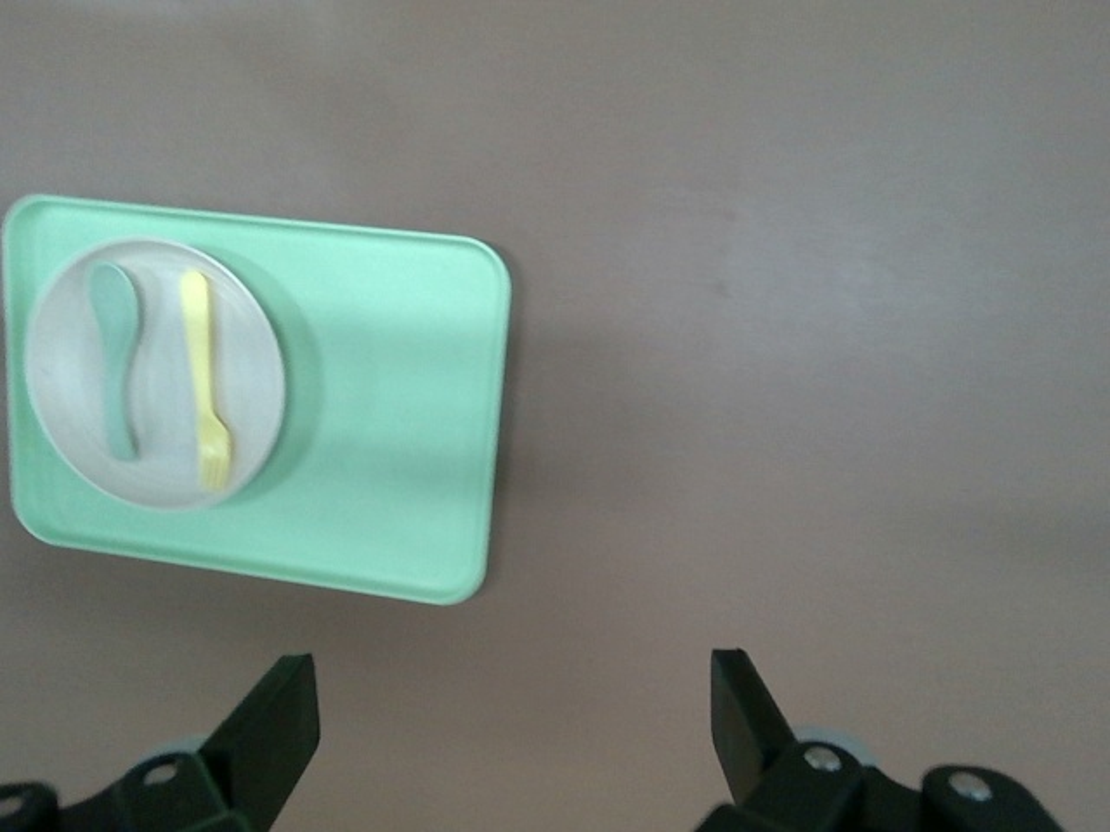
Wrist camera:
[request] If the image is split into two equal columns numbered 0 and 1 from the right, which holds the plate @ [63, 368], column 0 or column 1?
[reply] Column 1
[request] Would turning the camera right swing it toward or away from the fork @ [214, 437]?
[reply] Away from
